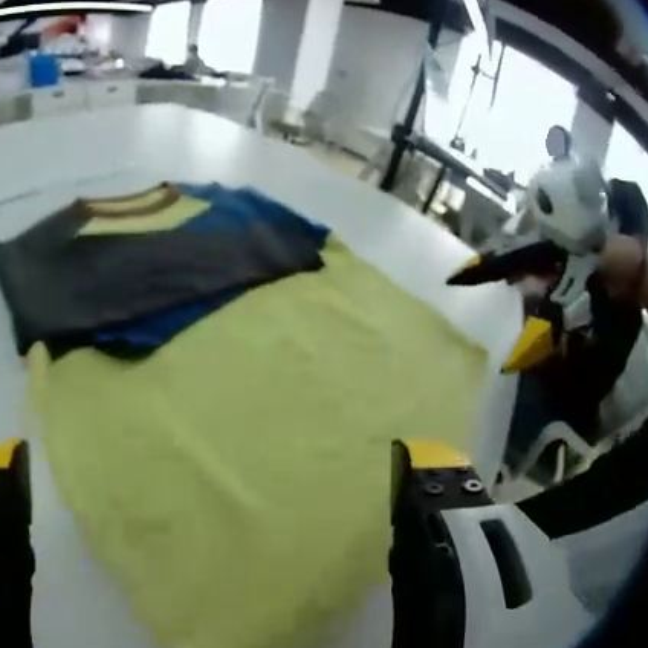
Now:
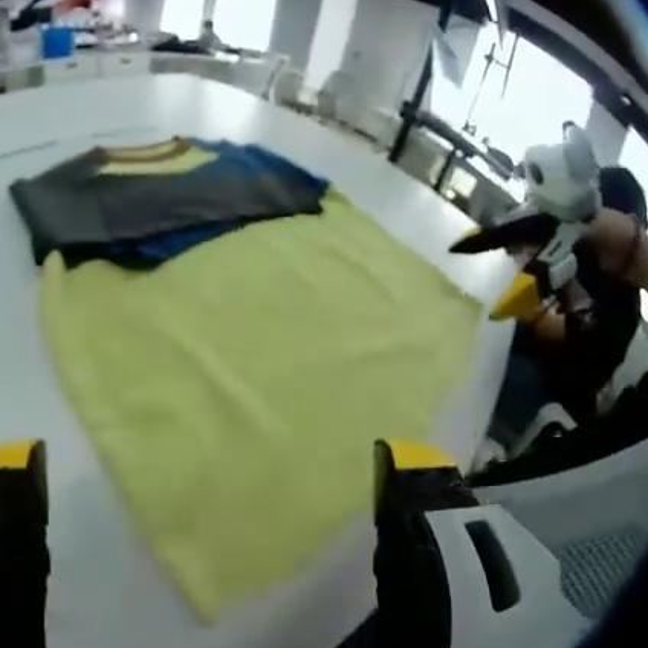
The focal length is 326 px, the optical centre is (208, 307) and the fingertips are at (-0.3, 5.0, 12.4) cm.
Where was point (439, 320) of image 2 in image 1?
[443, 378]
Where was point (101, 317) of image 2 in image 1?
[92, 420]
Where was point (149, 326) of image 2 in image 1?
[144, 429]
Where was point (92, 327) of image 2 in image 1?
[83, 433]
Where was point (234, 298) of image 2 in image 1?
[234, 388]
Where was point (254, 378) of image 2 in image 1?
[254, 474]
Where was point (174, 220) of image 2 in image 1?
[166, 295]
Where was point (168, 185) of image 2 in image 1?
[157, 247]
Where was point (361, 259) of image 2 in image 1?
[363, 315]
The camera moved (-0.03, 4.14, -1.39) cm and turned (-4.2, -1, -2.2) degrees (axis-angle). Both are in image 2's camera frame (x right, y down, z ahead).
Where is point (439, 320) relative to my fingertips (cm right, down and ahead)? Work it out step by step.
In image 1: (443, 378)
Lens distortion: too large to triangulate
Depth by eye ≈ 23.8 cm
Right of the camera ≈ 20.7 cm
Down from the camera ≈ 1.1 cm
Offset = (right, down, depth) − fingertips = (20.7, 1.1, 23.8) − (-0.3, 5.0, 12.4) = (21.0, -3.9, 11.4) cm
If I closed now, would that point be between the fingertips? no
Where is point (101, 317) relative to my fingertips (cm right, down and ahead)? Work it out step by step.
In image 1: (92, 420)
Lens distortion: too large to triangulate
Depth by eye ≈ 18.7 cm
Right of the camera ≈ -6.4 cm
Down from the camera ≈ 0.6 cm
Offset = (right, down, depth) − fingertips = (-6.4, 0.6, 18.7) − (-0.3, 5.0, 12.4) = (-6.1, -4.4, 6.3) cm
If I closed now, would that point be between the fingertips? no
